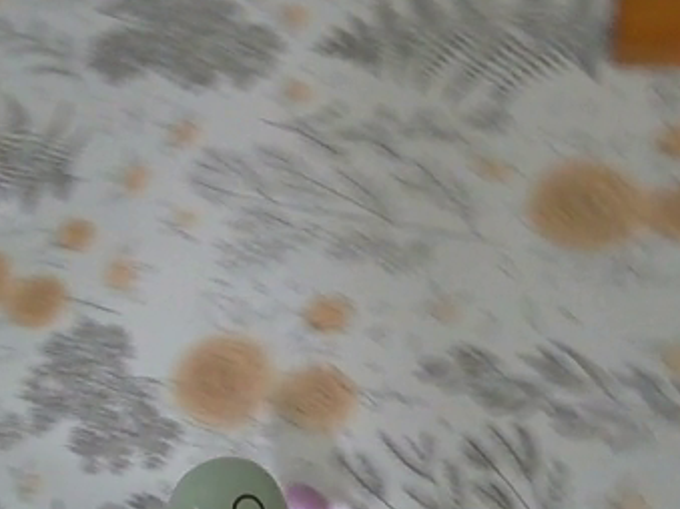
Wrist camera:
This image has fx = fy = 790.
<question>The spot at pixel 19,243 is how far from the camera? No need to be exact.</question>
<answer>385 mm</answer>
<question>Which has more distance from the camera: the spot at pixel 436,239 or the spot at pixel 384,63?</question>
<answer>The spot at pixel 384,63</answer>
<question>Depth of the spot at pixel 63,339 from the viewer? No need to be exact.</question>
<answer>352 mm</answer>
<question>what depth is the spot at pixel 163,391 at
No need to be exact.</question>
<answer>332 mm</answer>
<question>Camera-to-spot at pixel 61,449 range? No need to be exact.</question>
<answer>323 mm</answer>
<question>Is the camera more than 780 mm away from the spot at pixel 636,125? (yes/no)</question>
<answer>No</answer>
